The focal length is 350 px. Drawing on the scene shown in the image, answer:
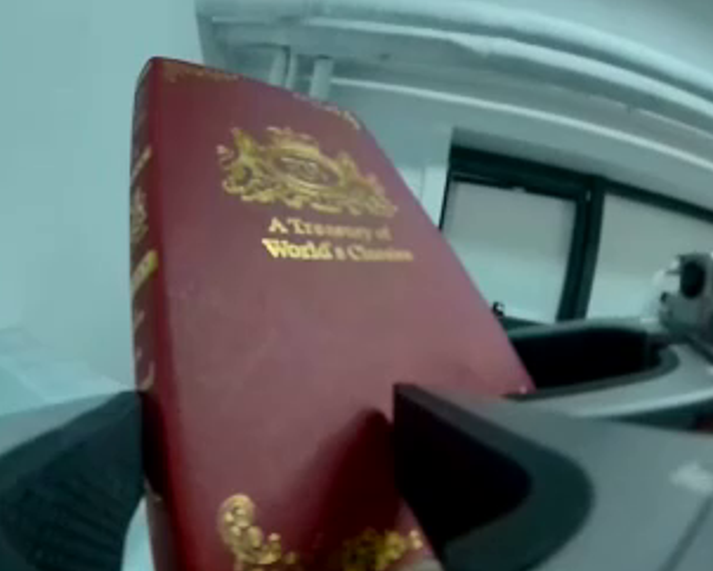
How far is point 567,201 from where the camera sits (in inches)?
79.70

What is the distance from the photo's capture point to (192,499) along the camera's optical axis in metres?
0.070

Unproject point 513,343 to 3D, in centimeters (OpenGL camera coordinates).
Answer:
(8.8, -3.3, -20.6)

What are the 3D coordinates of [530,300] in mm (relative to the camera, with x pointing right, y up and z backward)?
(999, -106, -2094)

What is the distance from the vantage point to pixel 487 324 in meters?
0.160

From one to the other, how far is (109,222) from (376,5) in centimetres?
125.8

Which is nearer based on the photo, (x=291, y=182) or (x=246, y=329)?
(x=246, y=329)

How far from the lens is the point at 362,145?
7.06 inches

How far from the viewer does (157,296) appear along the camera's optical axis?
0.090 meters

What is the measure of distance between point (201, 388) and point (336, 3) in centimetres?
146.2

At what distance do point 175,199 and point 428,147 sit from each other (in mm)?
1765

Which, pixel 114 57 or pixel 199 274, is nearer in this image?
pixel 199 274

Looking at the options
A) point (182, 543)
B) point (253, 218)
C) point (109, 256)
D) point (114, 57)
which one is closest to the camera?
point (182, 543)

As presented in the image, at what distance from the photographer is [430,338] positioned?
13.7cm

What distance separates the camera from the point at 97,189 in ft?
2.906

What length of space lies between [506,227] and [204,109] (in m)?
2.137

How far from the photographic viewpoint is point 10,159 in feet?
1.756

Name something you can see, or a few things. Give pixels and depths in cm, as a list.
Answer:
- book [291,352]: 10.4 cm
